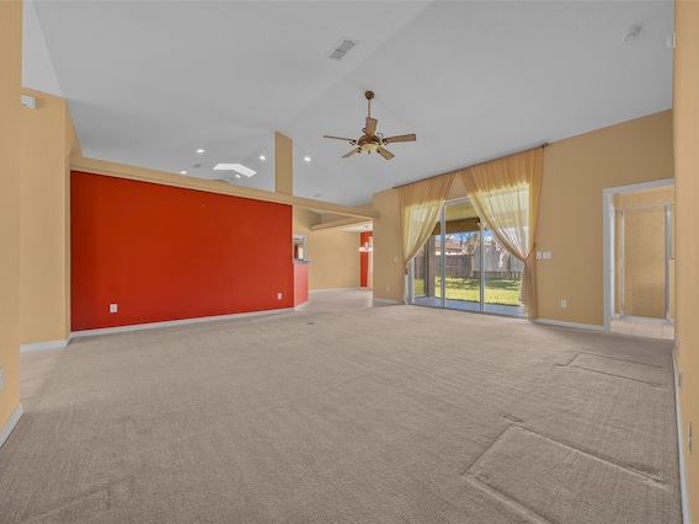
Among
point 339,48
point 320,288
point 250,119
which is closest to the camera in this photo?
point 339,48

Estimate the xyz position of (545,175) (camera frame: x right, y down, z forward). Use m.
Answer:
(3.38, -1.49, 5.05)

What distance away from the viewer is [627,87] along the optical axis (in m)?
3.78

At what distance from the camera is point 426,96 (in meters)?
4.68

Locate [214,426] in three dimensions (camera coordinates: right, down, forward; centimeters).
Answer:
(-83, 102, 187)

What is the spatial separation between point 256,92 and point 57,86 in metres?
2.51

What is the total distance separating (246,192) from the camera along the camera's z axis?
5902 mm

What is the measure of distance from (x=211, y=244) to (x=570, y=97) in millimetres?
6170

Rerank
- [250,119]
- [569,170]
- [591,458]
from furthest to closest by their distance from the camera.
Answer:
[250,119] → [569,170] → [591,458]

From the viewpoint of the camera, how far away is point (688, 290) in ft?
4.43

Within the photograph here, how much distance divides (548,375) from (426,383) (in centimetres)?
113

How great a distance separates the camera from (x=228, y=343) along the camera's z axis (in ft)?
12.8

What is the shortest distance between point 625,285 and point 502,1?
208 inches

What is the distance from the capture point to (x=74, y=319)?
4.36m

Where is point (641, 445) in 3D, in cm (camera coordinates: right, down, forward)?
(161, 101, 160)

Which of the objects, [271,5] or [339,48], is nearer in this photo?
[271,5]

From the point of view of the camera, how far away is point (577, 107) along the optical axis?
13.9 feet

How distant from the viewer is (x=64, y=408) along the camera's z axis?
2.15 meters

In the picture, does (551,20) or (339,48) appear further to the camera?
(339,48)

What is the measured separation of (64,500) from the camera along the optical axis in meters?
1.30

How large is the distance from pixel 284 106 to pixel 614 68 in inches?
190

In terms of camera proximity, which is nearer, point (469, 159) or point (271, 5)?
point (271, 5)

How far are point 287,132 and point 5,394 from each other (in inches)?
237
